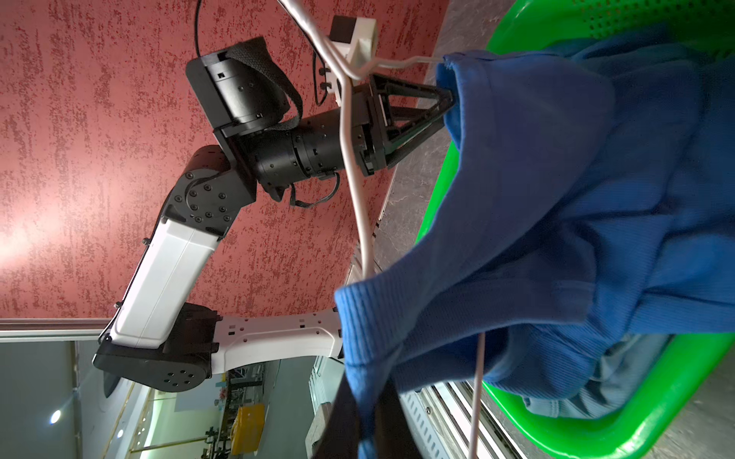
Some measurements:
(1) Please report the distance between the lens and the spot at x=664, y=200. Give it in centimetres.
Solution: 16.2
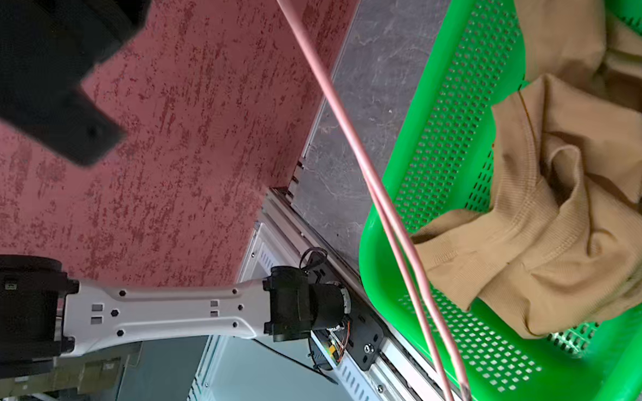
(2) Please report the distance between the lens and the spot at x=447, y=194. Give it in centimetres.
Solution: 41.7
